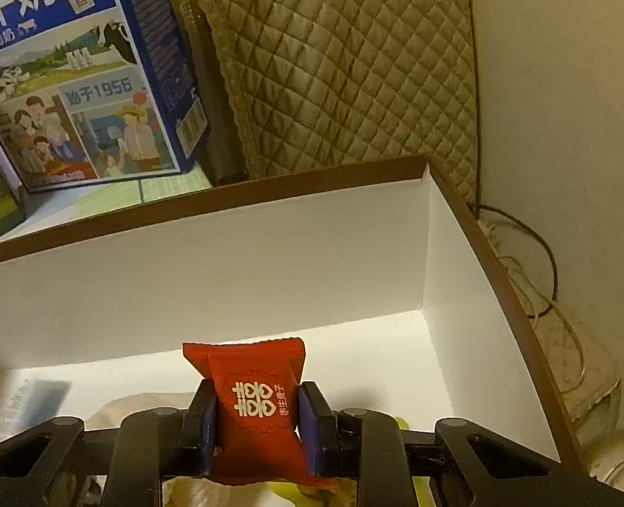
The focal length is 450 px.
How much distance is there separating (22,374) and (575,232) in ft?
2.357

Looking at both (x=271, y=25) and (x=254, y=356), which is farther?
(x=271, y=25)

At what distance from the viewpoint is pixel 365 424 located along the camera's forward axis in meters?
0.091

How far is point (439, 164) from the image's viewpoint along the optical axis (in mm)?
212

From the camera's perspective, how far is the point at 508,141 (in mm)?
685

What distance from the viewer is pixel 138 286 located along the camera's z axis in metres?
0.246

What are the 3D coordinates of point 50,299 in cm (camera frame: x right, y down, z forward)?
(-15.9, 2.7, 24.4)

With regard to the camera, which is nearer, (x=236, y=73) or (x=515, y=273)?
(x=236, y=73)

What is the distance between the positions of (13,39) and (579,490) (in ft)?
1.637

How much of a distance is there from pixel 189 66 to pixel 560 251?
604 mm

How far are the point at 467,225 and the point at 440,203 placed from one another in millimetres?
30

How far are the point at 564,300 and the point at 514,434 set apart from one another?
63.5 centimetres

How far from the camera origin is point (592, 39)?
0.447 m

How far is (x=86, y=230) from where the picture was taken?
218 millimetres

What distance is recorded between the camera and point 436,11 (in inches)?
22.67

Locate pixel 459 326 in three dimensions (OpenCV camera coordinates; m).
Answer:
(0.073, 0.035, 0.214)

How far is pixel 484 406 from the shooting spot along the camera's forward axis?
0.605 ft

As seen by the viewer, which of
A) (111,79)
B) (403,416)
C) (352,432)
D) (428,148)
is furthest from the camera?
(428,148)

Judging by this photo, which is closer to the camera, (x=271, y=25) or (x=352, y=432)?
(x=352, y=432)

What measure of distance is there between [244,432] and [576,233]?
2.164 feet

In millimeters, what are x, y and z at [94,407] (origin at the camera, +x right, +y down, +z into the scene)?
(-144, 102, 266)

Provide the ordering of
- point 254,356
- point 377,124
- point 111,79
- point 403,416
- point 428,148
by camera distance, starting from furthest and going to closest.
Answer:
point 428,148, point 377,124, point 111,79, point 403,416, point 254,356

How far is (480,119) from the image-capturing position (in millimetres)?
725
